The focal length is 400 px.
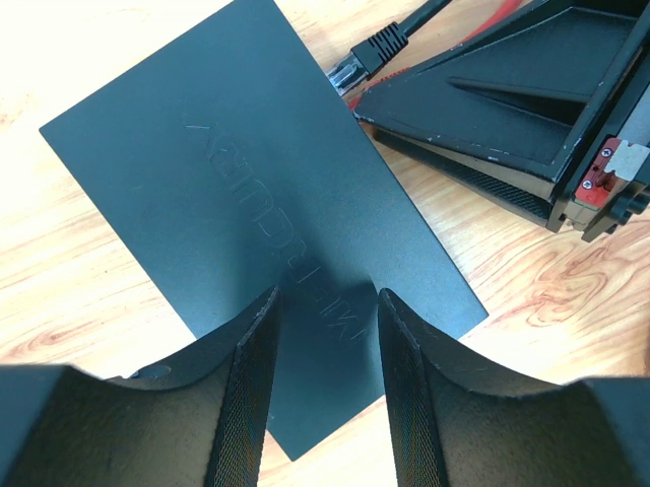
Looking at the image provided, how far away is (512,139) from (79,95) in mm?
173

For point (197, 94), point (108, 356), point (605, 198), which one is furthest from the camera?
point (108, 356)

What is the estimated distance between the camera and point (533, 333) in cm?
19.3

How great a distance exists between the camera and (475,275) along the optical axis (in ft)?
0.620

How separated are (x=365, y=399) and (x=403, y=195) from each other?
0.084 m

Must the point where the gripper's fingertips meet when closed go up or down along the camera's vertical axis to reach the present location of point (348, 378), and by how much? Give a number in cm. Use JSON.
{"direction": "down", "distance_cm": 3.3}

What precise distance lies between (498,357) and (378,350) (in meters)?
0.071

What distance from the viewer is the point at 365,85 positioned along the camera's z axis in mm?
179

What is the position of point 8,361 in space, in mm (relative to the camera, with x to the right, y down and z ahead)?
(-138, 49, 168)

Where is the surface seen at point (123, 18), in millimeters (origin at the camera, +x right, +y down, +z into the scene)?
(-89, -98, 168)

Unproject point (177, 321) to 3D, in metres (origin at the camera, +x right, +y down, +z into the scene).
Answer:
(-0.068, 0.033, 0.175)

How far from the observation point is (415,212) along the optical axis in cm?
15.9

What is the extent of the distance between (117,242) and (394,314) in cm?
12.6

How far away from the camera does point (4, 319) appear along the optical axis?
0.548ft

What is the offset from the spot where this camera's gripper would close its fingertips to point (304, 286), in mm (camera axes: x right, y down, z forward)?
(-10, -5, 6)

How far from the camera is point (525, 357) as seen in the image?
193mm

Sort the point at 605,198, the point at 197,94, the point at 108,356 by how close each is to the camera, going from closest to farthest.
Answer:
the point at 605,198
the point at 197,94
the point at 108,356

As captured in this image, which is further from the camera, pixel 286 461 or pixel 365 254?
pixel 286 461

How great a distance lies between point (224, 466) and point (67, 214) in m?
0.144

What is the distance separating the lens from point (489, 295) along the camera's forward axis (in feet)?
0.623

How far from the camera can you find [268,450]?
0.594 feet

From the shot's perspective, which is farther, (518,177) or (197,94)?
(197,94)

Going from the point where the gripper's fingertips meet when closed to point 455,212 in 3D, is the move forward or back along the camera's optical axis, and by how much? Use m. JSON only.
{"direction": "forward", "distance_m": 0.038}

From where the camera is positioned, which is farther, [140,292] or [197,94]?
[140,292]

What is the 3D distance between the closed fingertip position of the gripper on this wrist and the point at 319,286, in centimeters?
0.9

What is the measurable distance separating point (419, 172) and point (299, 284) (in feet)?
0.257

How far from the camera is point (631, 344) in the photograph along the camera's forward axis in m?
0.199
